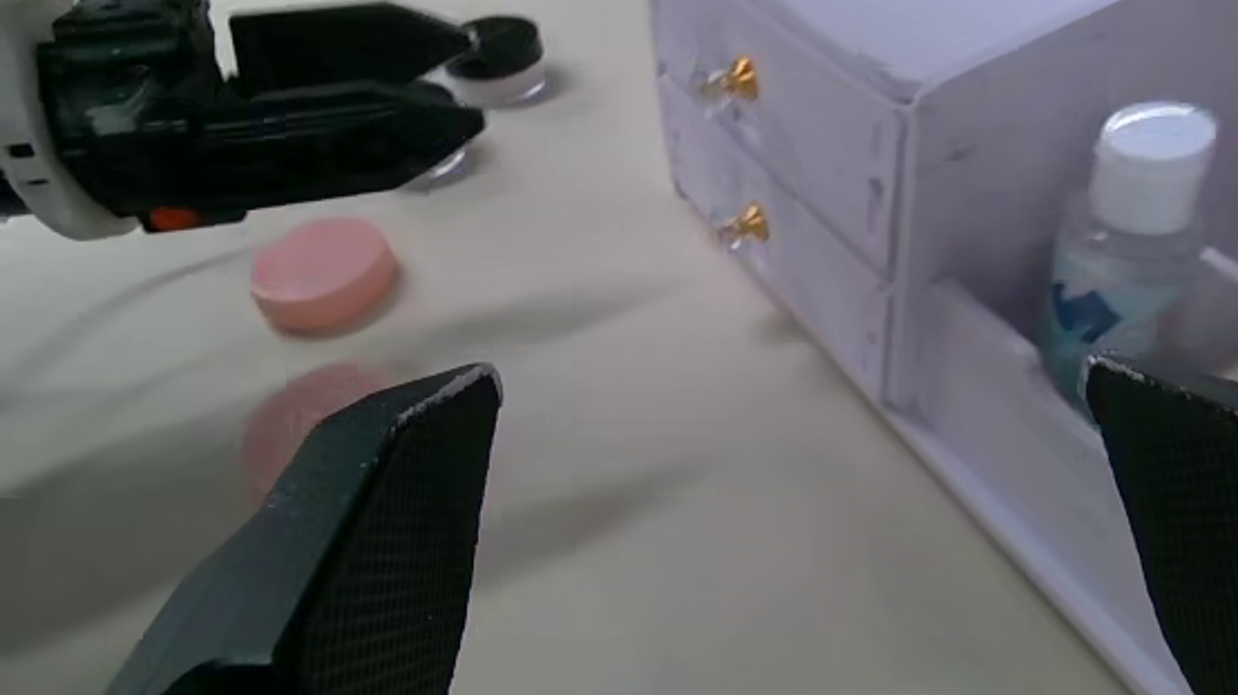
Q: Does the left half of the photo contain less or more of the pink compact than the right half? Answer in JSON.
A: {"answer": "more"}
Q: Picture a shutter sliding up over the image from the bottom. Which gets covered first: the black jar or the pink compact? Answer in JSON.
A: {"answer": "the pink compact"}
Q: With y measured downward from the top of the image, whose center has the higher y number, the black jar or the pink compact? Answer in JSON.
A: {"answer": "the pink compact"}
